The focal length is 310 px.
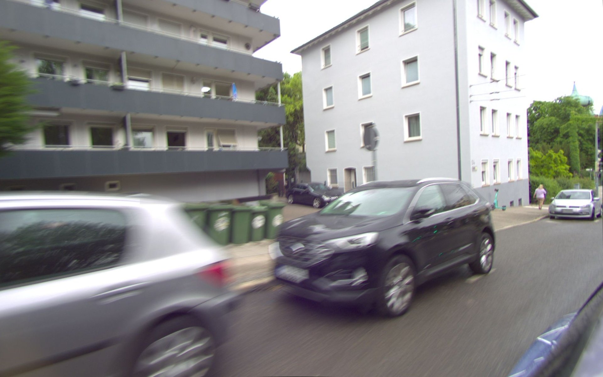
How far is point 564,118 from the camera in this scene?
60.3 m

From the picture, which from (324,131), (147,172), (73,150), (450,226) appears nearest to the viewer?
(450,226)

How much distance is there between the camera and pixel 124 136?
1534 cm

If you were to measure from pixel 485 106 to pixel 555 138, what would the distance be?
6025 centimetres

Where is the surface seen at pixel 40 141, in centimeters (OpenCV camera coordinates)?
(-1119, -181, 1355)

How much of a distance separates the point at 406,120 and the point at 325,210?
53.7 ft

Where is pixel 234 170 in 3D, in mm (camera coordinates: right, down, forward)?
(-3927, -854, 19438)

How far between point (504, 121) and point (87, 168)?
23.4m

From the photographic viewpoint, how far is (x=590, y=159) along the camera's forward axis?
57.0 meters

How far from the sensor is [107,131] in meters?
18.0

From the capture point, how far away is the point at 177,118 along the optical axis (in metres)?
16.7

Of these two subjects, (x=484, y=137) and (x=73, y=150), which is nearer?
(x=73, y=150)

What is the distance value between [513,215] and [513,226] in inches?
158

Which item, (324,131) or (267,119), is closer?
(267,119)

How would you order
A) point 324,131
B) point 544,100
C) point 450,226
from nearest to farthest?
point 450,226 → point 324,131 → point 544,100

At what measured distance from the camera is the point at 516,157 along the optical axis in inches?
839

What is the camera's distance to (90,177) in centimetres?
1465

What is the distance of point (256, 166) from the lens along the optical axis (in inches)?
741

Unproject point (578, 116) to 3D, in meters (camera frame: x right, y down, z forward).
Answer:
(47.84, -11.18, 52.98)

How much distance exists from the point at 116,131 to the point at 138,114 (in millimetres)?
1394

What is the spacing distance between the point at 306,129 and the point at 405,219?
23.4 m

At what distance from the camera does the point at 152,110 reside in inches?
596
